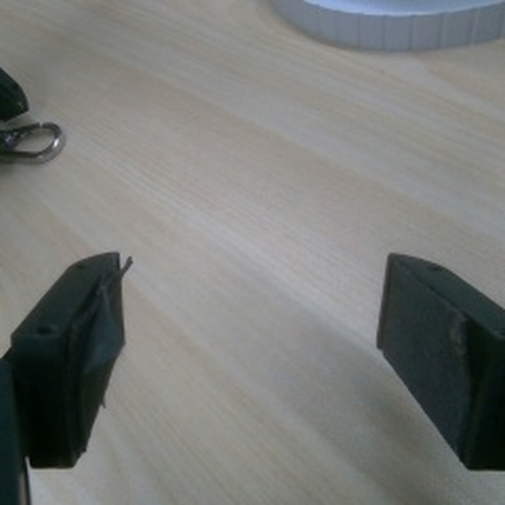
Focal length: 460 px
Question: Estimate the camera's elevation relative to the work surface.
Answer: 0.139 m

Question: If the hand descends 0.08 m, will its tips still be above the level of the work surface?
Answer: no

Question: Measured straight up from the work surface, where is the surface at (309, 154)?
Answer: 0.000 m

